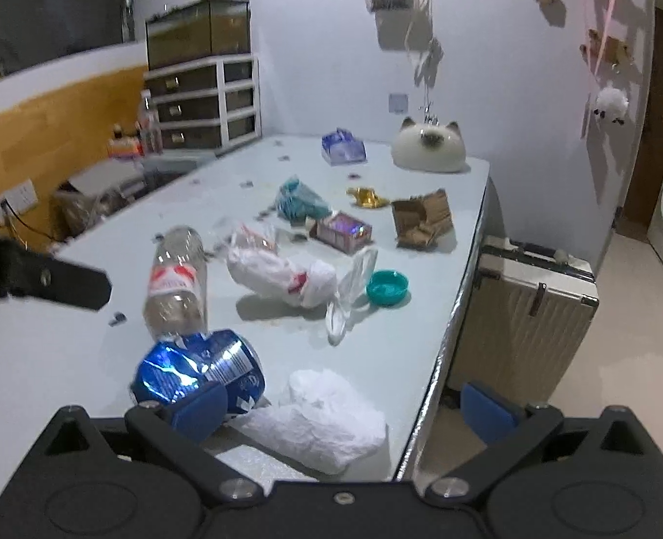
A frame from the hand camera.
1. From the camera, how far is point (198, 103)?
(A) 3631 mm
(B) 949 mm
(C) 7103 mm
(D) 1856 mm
B
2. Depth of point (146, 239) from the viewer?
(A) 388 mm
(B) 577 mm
B
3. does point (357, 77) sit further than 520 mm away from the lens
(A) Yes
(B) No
A
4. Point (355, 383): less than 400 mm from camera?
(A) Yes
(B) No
A
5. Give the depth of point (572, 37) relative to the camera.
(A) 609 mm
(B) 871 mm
A
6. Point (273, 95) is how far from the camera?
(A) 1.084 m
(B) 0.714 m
A
